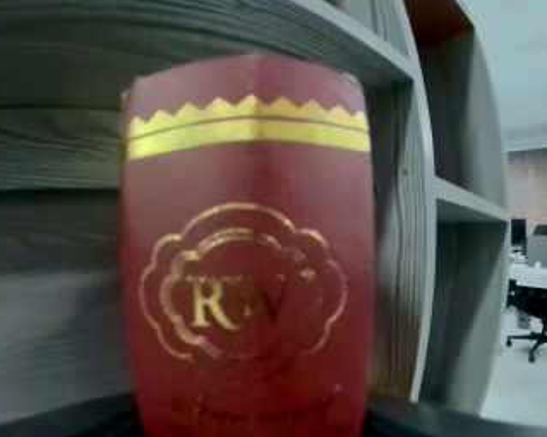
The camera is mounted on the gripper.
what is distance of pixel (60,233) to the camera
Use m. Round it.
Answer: 0.14 m
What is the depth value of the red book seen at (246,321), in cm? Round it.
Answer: 4 cm
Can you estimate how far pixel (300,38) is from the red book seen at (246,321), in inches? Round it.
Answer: 5 in
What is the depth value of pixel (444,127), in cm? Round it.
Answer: 33 cm
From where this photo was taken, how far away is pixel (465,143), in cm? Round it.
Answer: 31 cm
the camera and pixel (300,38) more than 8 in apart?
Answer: nope
